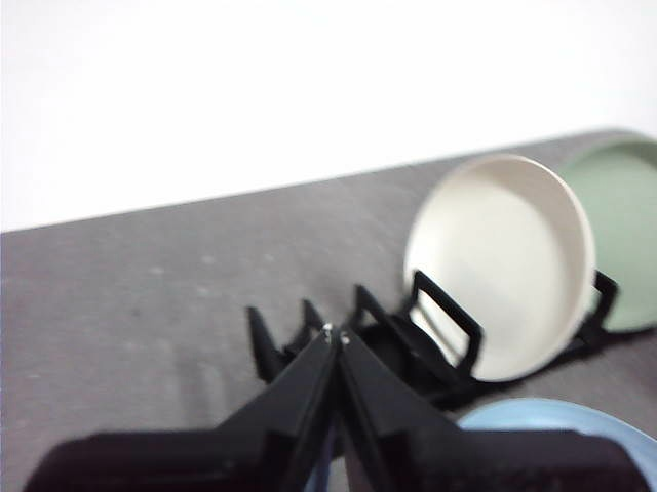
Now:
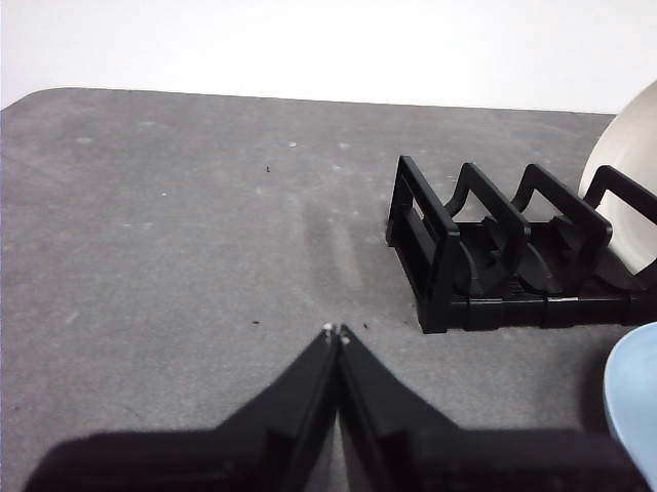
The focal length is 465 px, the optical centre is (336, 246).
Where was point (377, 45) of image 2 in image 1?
[224, 144]
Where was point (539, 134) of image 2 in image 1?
[383, 200]
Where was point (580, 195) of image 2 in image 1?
[407, 292]
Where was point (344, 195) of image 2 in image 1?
[213, 325]
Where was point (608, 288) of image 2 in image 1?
[435, 380]
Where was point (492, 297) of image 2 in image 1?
hidden
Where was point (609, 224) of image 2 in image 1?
[415, 350]
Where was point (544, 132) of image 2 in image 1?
[388, 196]
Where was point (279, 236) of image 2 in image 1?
[154, 398]
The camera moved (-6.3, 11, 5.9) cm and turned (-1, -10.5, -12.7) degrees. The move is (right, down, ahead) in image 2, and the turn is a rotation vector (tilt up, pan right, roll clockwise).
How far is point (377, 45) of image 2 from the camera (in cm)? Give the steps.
Same point in image 1: (224, 144)
Lens distortion: small
Without the rotation = (224, 144) rotated by (1, 10.5, 12.7) degrees = (336, 125)
Parallax in y = 125 - 45 = 80 px
Pixels from centre = 125 - 246 = -121 px
Depth = (focal length * move down - pixels from centre * move ahead) / parallax = (465 * 11 - (-121) * 5.9) / 80 = (5115 - (-713.9)) / 80 = 5828.9 / 80 = 72.9 cm
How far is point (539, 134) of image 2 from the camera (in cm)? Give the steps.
Same point in image 1: (383, 200)
Lens distortion: small
Without the rotation = (383, 200) rotated by (1, 10.5, 12.7) degrees = (482, 212)
Parallax in y = 212 - 134 = 78 px
Pixels from centre = 212 - 246 = -34 px
Depth = (focal length * move down - pixels from centre * move ahead) / parallax = (465 * 11 - (-34) * 5.9) / 78 = (5115 - (-200.6)) / 78 = 5315.6 / 78 = 68.1 cm
